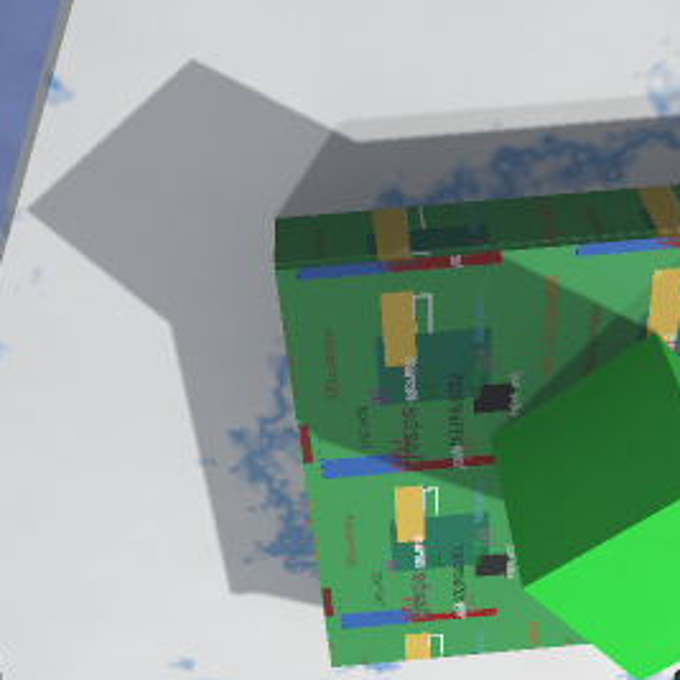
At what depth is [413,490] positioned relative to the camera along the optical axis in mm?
234

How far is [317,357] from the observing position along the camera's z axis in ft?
0.691

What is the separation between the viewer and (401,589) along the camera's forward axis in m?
0.254

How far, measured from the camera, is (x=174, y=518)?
259mm

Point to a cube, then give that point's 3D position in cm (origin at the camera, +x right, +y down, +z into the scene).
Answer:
[648,513], at (5.2, 2.9, 18.4)

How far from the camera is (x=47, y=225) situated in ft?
0.688
